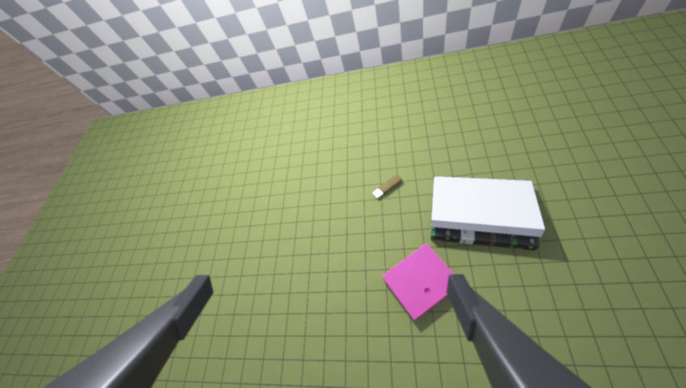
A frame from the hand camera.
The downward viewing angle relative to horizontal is 58°.
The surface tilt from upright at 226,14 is 0°.
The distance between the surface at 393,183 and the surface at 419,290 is 16.8cm.
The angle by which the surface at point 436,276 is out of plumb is 90°.
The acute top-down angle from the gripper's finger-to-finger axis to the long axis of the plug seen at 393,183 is 35°.
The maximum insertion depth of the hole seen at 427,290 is 0.4cm.
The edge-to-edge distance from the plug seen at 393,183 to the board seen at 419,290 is 10.4cm.
